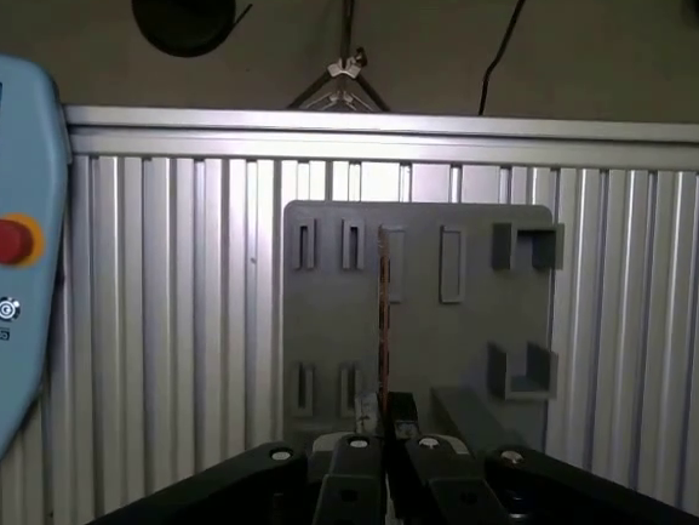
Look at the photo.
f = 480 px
Query: Looking at this photo, what's the depth of the red button seen at <6, 239>? I need it in mm.
Result: 307 mm
Query: Quick one: depth of the grey tray seen at <463, 330>? I need it in mm.
Result: 374 mm
Query: Compared with the point at <235, 104>, is the point at <579, 434> closer to the camera? Answer yes or no.
Result: yes
Query: Find the distance between the point at <360, 450> and the camera. I need it in mm.
Result: 118 mm
Query: What's the distance to the point at <387, 222> from the camera position? I need it in mm.
Result: 362 mm
Query: Is the point at <628, 230> or the point at <325, 97> the nearer one?
Result: the point at <628, 230>
